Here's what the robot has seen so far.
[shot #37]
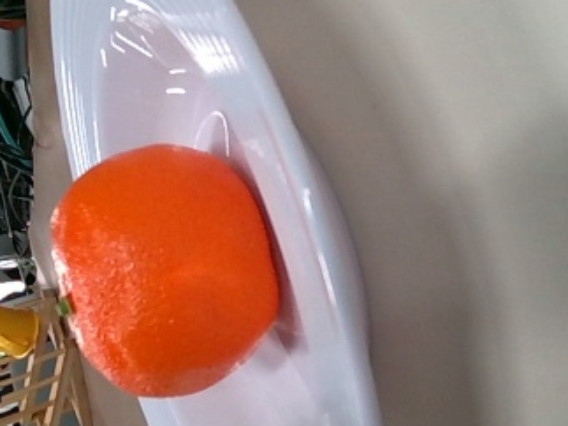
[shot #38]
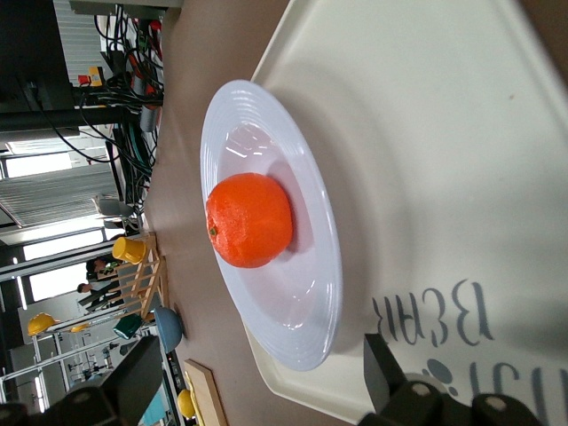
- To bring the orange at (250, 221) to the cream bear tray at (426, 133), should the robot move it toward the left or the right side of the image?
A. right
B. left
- A.
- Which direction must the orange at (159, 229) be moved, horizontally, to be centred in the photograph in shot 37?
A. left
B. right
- B.
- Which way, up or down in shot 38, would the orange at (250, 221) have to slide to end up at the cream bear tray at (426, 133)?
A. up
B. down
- A.
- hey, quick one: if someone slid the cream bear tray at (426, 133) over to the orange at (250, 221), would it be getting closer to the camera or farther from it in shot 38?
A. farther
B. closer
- A.
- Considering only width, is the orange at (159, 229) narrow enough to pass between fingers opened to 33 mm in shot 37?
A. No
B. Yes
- A.
